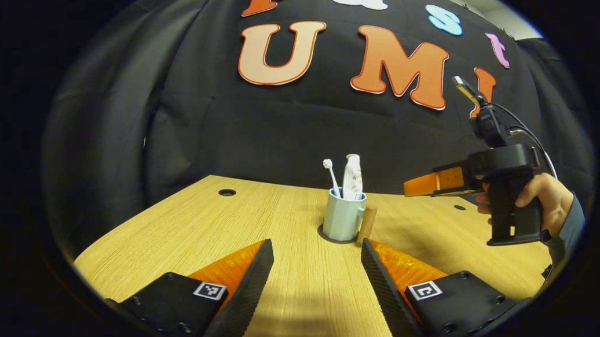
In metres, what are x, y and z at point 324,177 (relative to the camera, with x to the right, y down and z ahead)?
(0.084, 0.036, 0.628)

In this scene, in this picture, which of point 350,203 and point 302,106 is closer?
point 350,203

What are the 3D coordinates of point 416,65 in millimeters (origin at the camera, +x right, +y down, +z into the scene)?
(408, -431, 469)

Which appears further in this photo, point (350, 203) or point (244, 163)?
point (244, 163)

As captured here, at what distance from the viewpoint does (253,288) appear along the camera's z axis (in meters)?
0.09

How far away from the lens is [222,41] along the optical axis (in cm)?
51.0

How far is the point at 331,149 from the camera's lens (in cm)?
59.4

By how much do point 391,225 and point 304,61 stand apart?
615 mm

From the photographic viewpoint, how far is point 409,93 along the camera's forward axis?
50.9cm

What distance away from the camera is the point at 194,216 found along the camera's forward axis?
36.8cm

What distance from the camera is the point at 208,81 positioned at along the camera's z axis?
554 mm

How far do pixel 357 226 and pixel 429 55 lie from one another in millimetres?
737

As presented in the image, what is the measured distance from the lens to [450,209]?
49.4 cm

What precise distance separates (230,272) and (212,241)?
0.822ft

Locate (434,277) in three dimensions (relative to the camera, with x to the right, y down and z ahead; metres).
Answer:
(0.075, 0.073, 0.067)

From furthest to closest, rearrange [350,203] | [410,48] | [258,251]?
[410,48] > [350,203] > [258,251]

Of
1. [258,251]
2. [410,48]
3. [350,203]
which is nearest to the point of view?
[258,251]

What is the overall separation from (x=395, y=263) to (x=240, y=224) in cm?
34.5

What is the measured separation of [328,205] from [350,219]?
0.05 metres

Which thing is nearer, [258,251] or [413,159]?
[258,251]

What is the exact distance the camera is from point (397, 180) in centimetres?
61.2

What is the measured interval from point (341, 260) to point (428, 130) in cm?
58.3

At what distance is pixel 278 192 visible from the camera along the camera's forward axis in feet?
1.91
